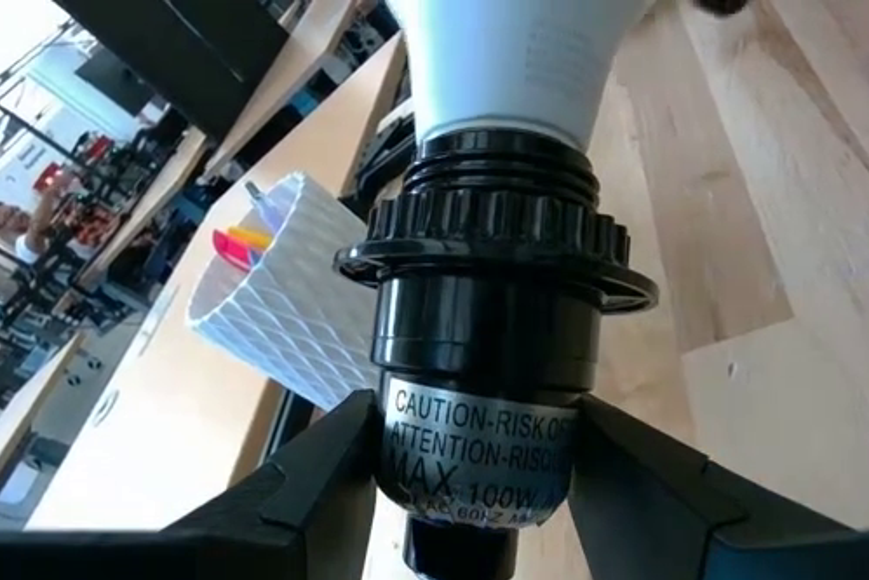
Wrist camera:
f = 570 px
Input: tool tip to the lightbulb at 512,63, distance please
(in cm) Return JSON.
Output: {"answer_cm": 6}
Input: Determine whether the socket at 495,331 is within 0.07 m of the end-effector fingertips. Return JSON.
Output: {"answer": true}
